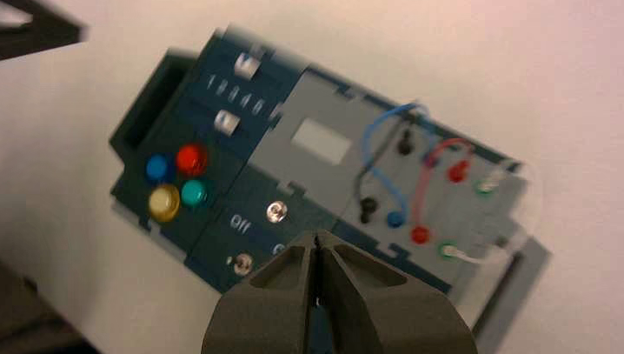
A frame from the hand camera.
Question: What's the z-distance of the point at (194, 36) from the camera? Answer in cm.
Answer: 48.4 cm

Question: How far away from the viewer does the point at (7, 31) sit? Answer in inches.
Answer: 8.3 in

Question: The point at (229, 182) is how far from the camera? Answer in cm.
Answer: 33.5 cm

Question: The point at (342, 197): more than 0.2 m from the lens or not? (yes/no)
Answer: yes

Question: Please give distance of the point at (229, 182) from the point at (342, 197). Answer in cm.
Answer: 10.5 cm

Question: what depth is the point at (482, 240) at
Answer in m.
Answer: 0.286 m

